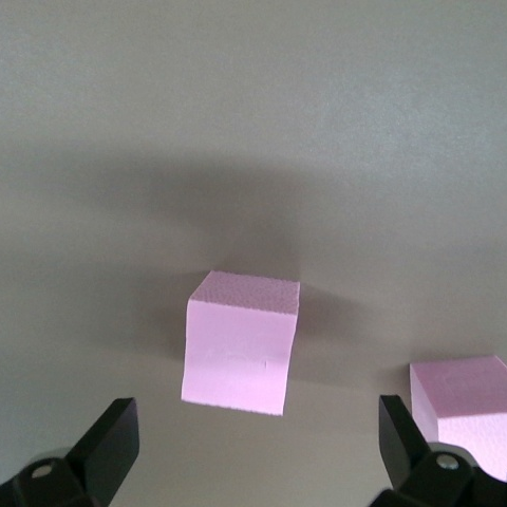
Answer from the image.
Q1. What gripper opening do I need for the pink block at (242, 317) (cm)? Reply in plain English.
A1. It measures about 5.7 centimetres.

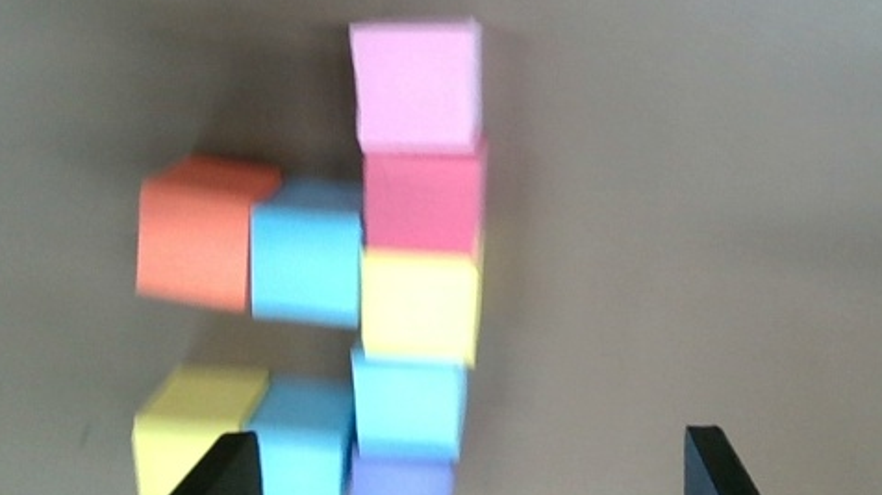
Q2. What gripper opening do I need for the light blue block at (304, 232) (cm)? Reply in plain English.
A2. It measures about 6.1 centimetres.

